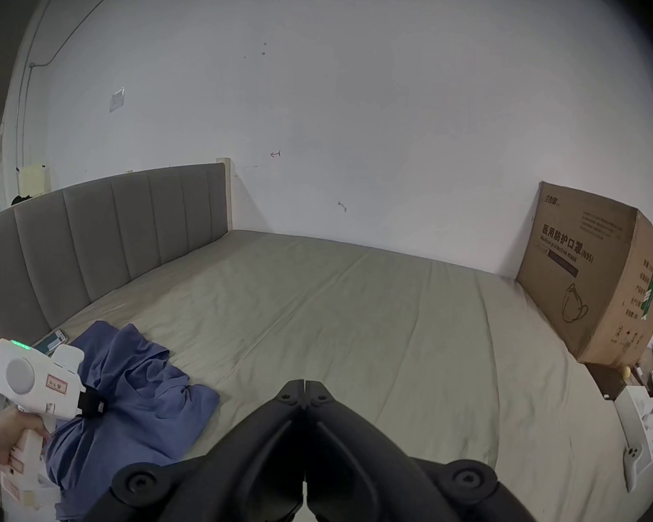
Depth check: which is nearer the camera, the spot at pixel (388, 333) or the spot at pixel (383, 449)?
the spot at pixel (383, 449)
Depth check: which is nearer the camera, the spot at pixel (162, 329) or the spot at pixel (409, 243)?
the spot at pixel (162, 329)
Depth check: which is nearer the camera, the spot at pixel (290, 317) or the spot at pixel (199, 378)?
the spot at pixel (199, 378)
Give me the depth of the spot at pixel (100, 290). Report lengths in mm.
497 mm
How much is the distance from the spot at pixel (388, 333) to the spot at pixel (409, 243) (mm)?
635 mm
Give me the direct distance from the spot at pixel (162, 329) to the spot at pixel (100, 290). Report lengths in mm.
332 mm
Straight-line distance, the spot at pixel (383, 449) to the spot at pixel (199, 378) (mm)?
398 mm
